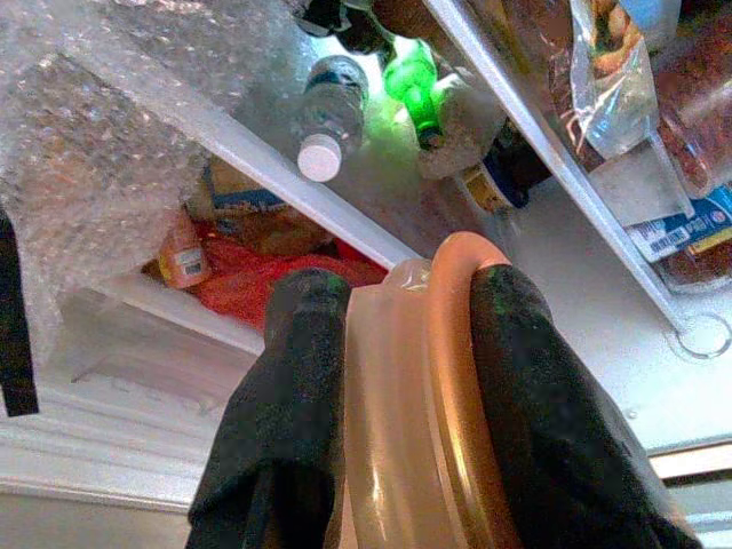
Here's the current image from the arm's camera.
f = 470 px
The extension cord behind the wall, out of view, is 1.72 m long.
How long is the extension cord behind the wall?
1.72 m

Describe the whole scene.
The view looks into what appears to be an open refrigerator, with a clear bottle and a bright green bottle on a shelf and various packages on the right. Bubble wrap fills the upper left, and something red lies below the shelf. In the foreground, two black gripper fingers hold a pale object with an orange rim.

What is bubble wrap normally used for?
Protecting fragile items during packing

what's the real distance the point at (412, 435) to the spot at pixel (382, 135)
Answer in inches.
20.4

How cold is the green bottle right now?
I can't tell its temperature from a photo.

